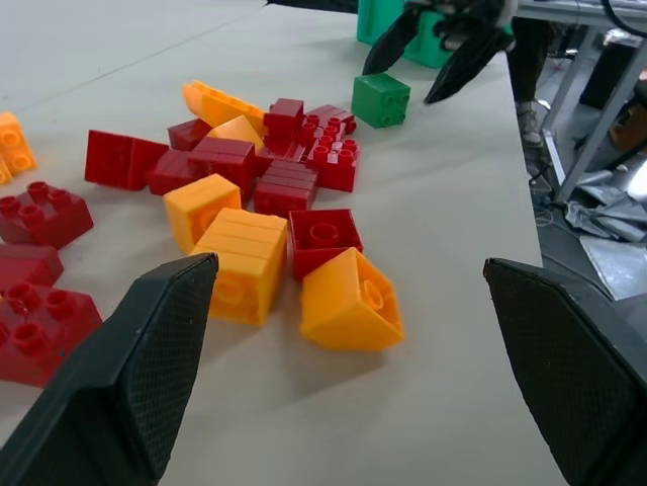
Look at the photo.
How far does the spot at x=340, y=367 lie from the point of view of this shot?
About 14.7 cm.

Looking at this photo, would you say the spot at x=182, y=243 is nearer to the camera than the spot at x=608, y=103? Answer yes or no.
Yes.

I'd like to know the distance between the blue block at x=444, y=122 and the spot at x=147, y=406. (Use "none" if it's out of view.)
none

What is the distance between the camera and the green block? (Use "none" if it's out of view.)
About 30.9 cm.

